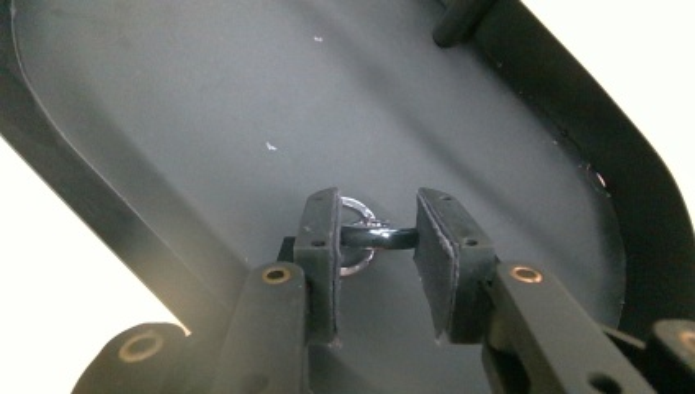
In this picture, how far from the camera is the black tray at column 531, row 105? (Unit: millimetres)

about 153 mm

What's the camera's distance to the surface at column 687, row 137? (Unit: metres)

about 0.158 m

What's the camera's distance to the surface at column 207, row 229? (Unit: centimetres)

about 14.2 cm

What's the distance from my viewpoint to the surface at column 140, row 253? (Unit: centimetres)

about 12.5 cm

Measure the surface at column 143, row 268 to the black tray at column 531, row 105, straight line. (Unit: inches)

about 6.5 in

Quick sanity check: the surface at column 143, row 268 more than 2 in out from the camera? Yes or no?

yes

